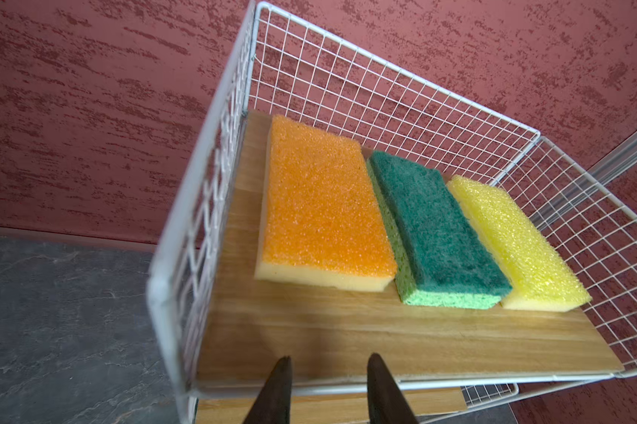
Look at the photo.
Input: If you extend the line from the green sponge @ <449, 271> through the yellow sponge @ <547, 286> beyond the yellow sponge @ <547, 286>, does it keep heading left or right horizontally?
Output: right
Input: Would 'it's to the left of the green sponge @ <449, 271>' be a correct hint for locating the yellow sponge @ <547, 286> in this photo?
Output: no
